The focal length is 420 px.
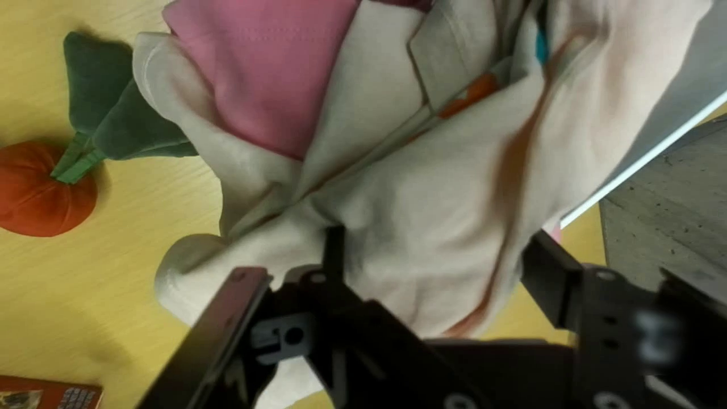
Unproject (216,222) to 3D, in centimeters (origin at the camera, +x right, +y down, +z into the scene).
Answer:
(-15.3, 1.8, 43.2)

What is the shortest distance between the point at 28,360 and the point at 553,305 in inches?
22.01

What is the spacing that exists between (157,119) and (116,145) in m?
0.041

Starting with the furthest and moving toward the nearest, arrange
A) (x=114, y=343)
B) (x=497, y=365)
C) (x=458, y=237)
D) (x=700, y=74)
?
1. (x=114, y=343)
2. (x=700, y=74)
3. (x=458, y=237)
4. (x=497, y=365)

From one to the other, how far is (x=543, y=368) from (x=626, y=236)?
0.499 metres

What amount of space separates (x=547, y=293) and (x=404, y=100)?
0.295 ft

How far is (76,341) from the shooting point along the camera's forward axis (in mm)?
462

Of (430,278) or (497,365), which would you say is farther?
(430,278)

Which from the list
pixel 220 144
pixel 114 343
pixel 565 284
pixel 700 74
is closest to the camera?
pixel 565 284

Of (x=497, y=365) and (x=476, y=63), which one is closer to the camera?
(x=497, y=365)

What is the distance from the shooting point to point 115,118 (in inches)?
13.81

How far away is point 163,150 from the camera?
380mm

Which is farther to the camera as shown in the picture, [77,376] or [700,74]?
[77,376]

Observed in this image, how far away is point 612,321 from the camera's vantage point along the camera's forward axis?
0.089 meters

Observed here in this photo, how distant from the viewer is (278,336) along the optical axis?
10.6 centimetres

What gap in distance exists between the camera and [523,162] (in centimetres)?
14.5

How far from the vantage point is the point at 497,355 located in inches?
3.49

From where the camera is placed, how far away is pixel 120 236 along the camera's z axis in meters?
0.418

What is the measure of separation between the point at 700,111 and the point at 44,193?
0.507 metres

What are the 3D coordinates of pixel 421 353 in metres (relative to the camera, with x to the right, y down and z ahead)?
(0.011, 0.028, 0.079)

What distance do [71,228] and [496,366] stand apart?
408 millimetres

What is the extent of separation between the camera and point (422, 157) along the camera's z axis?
0.145 metres

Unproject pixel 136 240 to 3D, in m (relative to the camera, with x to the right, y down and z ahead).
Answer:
(-0.232, 0.035, 0.423)
